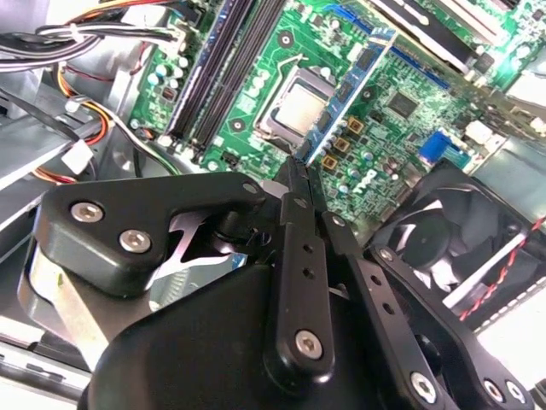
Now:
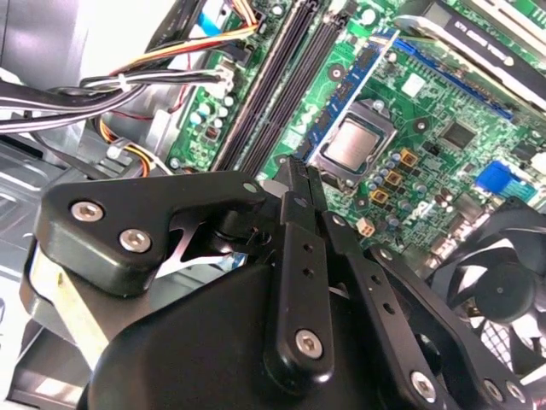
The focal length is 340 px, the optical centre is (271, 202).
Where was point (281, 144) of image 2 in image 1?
[235, 108]
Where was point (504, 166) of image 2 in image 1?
[446, 137]
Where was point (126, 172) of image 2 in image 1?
[85, 127]
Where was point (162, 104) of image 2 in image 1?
[124, 67]
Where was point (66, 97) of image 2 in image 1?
[19, 42]
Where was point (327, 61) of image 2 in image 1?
[276, 28]
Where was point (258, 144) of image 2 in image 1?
[212, 107]
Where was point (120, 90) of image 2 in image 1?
[74, 41]
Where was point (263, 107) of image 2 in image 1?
[216, 70]
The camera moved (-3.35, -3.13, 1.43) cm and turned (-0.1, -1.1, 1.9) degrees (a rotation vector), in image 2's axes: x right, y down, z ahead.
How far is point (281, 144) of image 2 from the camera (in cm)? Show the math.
Same point in image 1: (235, 108)
Lens distortion: small
Corrected for the turn = (235, 108) rotated by (0.1, 1.1, -1.9) degrees = (238, 109)
Shift in x = 238 − 281 = -43 px
Pixels from centre = 238 − 271 = -33 px
Depth = (focal length × move right − pixels from centre × move ahead) / shift = (340 × (-3.35) − (-33) × 1.43) / (-43) = (-1139 − (-47.19)) / (-43) = -1091.81 / (-43) = 25.4 cm
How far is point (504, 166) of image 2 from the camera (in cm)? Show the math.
Same point in image 1: (446, 137)
Lens distortion: small
Corrected for the turn = (446, 137) rotated by (0.1, 1.1, -1.9) degrees = (452, 130)
Shift in x = 452 − 504 = -52 px
Pixels from centre = 452 − 271 = 181 px
Depth = (focal length × move right − pixels from centre × move ahead) / shift = (340 × (-3.35) − 181 × 1.43) / (-52) = (-1139 − 258.83) / (-52) = -1397.83 / (-52) = 26.9 cm
